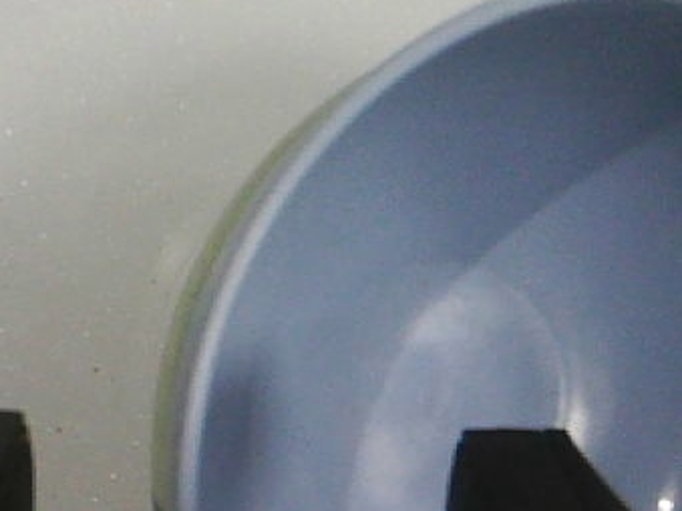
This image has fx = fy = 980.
Question: Give the depth of the point at 276,266 relative to the camera. Report lengths in centimetres.
Answer: 16.7

Question: Quick one: depth of the point at 7,234? Report lengths in centimetres.
Answer: 19.5

Question: Is the point at 664,298 or the point at 268,262 the nearer one?
Answer: point at 268,262

Question: depth of the point at 254,417
Report lengths in centimetres.
Answer: 17.2

Question: Tell me how far into the scene the point at 363,395 sits, measured from the camera. Report lengths in centimetres.
Answer: 19.1

Question: What's the as-the-crow-flies distance from the point at 268,262 to the point at 276,266? Report lengths in centimetres.
Answer: 0.3

Question: How far away does the point at 564,252 sit from the point where this was shot? Report lengths in centimetres.
Answer: 19.7

Question: I want to know how far the point at 664,298 is from the point at 7,234. Report lengths in centimetres.
Answer: 13.0

